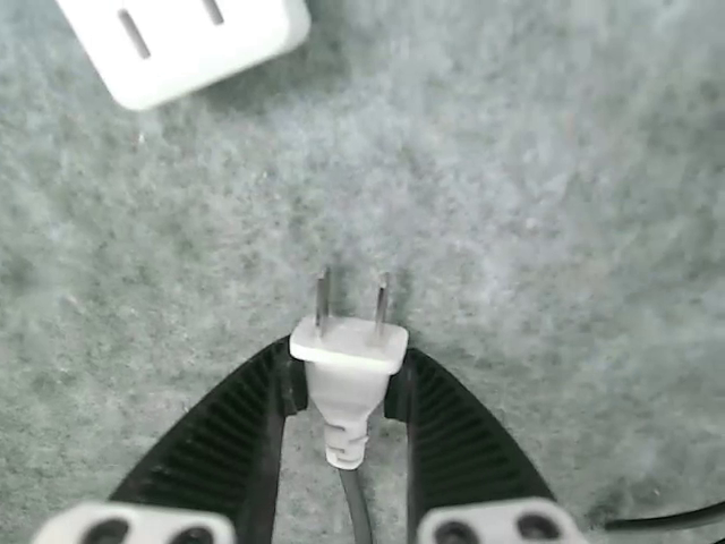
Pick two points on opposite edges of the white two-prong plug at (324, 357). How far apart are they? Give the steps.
Physical size: about 2.3 cm
Opposite edges: (290, 343), (387, 383)
Size in pixels = sqrt((387 - 290)^2 + (383 - 343)^2) = 105 px
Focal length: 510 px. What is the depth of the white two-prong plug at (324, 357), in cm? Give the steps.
Depth = focal length * physical size / size in pixels = 510 * 2.3 / 105 = 11.2 cm
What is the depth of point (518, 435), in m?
0.131
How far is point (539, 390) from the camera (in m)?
0.123
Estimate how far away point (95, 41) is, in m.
0.075
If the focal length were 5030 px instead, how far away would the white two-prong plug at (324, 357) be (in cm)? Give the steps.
Depth = focal length * physical size / size in pixels = 5030 * 2.3 / 105 = 110.2 cm
